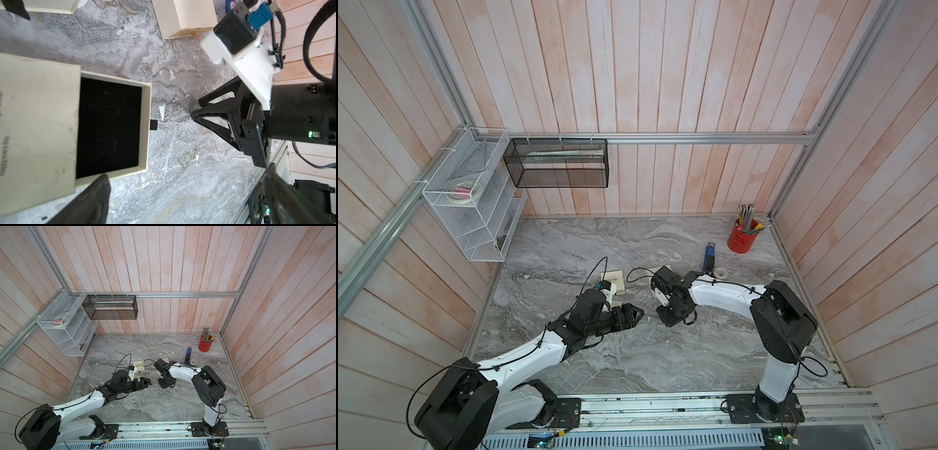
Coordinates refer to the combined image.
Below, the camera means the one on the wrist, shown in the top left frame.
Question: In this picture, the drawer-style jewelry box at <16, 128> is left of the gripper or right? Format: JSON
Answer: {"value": "left"}

